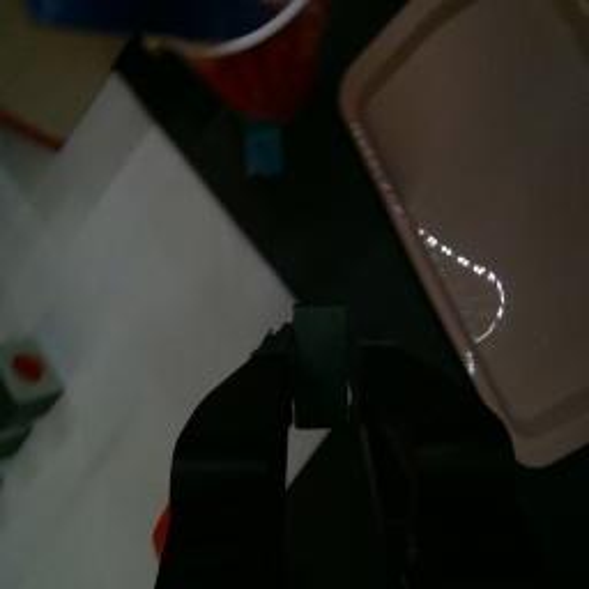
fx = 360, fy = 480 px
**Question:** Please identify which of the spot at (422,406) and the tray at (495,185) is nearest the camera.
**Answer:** spot at (422,406)

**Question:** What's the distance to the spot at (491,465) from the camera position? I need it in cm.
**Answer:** 7.0

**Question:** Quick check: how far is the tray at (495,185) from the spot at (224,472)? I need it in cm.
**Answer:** 21.7

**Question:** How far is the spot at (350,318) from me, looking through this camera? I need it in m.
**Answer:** 0.229

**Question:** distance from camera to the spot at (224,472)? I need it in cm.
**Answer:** 7.0

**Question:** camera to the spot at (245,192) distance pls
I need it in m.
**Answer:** 0.240

